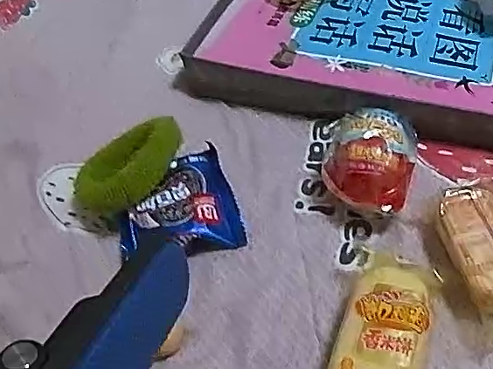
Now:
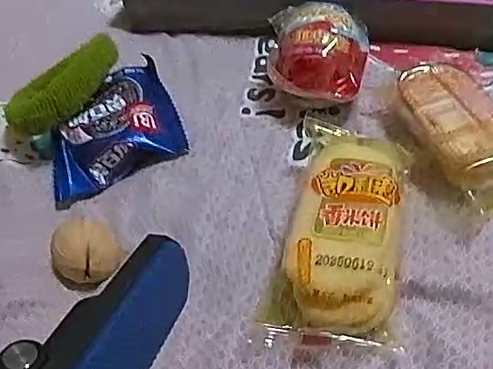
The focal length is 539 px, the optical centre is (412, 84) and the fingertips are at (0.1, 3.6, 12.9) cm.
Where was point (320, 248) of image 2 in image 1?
[359, 368]
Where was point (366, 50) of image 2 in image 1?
[414, 156]
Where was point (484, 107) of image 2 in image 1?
out of view
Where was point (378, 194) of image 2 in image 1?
[411, 323]
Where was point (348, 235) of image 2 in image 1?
[383, 359]
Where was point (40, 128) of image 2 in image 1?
[110, 209]
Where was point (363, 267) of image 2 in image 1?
out of view
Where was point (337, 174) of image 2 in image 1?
[379, 300]
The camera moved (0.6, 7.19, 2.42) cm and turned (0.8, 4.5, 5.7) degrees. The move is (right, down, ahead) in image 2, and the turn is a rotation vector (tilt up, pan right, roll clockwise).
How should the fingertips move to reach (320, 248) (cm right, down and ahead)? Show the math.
In image 1: (359, 368)
Lens distortion: too large to triangulate
Estimated depth ≈ 18.3 cm
Right of the camera ≈ -3.3 cm
Down from the camera ≈ 5.8 cm
From the fingertips = (right, down, depth) - fingertips = (-3.3, 5.8, 18.3) - (0.1, 3.6, 12.9) = (-3.4, 2.2, 5.4) cm
Between the fingers? no
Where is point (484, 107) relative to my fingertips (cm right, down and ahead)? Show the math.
In image 1: out of view, so can't triangulate
Estimated depth ≈ 25.1 cm
Right of the camera = (x - centre x) * depth / focal length = (484 - 412) * 25.1 / 539 = 3.4 cm
Down from the camera = (y - centre y) * depth / focal length = (107 - 84) * 25.1 / 539 = 1.1 cm
From the fingertips = (right, down, depth) - fingertips = (3.4, 1.1, 25.1) - (0.1, 3.6, 12.9) = (3.3, -2.5, 12.2) cm
Between the fingers? no
